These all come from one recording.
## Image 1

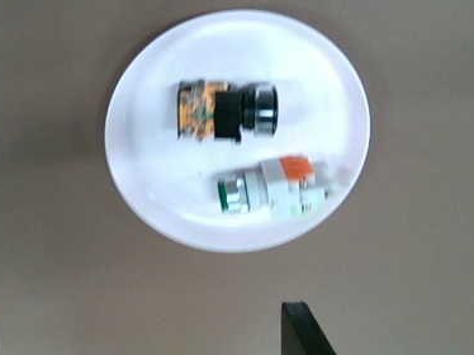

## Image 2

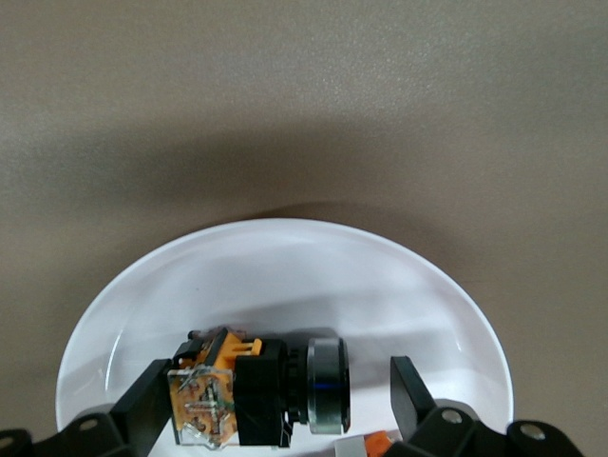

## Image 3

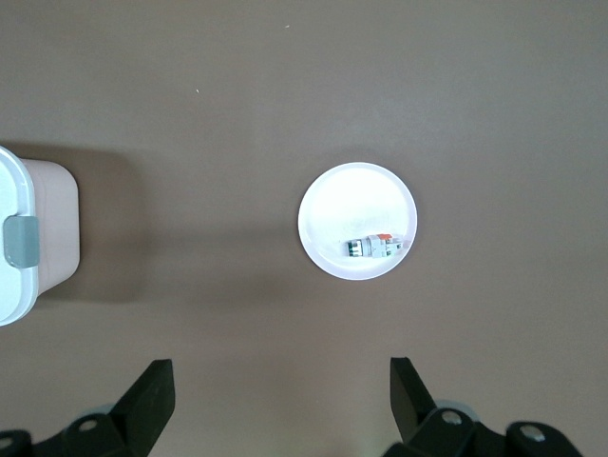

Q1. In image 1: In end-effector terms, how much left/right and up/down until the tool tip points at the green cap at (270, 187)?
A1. right 8.3 cm, up 0.2 cm

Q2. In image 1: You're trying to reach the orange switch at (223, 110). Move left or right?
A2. right

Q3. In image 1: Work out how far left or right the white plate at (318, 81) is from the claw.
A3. right 11.7 cm

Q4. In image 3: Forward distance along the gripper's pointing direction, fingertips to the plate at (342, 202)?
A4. about 42.9 cm

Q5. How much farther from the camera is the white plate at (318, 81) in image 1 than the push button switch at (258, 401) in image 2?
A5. 20.9 cm

